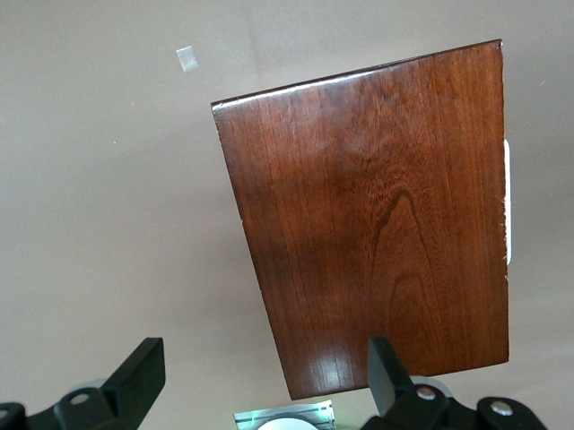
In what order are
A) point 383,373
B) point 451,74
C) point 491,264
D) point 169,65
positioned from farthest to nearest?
point 169,65 → point 491,264 → point 451,74 → point 383,373

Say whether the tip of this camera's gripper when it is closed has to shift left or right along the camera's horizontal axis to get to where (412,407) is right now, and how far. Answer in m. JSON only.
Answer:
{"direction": "right", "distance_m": 0.046}

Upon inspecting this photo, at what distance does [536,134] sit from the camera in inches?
20.32

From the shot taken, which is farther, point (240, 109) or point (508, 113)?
point (508, 113)

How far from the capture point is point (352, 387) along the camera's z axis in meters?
0.403

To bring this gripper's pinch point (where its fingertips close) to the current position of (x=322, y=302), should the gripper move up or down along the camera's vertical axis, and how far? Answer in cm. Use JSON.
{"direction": "down", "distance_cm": 2.6}

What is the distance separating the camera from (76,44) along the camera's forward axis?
0.477 m

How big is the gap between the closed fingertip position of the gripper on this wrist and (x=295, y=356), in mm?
244

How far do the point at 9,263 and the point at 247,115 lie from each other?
1.765ft

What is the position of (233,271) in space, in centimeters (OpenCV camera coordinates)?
(-9.4, 8.9, 58.5)

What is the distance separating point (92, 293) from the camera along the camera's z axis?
23.50 inches

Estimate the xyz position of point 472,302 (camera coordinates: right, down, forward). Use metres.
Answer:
(0.194, 0.089, 0.367)

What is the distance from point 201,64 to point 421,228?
370mm

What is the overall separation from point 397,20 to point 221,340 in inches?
22.96

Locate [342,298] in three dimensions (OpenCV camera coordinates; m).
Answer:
(0.055, 0.084, 0.366)

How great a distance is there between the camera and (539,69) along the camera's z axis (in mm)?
488

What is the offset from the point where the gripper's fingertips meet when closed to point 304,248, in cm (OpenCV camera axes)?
(2.5, -3.3, 18.4)

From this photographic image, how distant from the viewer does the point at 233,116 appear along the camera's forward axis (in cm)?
30.9

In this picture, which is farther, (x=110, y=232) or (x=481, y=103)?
(x=110, y=232)

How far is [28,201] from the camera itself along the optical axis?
54.6 centimetres

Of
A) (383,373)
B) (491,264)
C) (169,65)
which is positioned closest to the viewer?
(383,373)

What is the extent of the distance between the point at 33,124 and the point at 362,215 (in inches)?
19.70

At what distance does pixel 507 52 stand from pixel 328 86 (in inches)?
13.58

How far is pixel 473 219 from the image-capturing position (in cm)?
33.9

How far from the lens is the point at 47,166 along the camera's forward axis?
528 mm

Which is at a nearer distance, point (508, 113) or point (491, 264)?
point (491, 264)

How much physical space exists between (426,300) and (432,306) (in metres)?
0.011
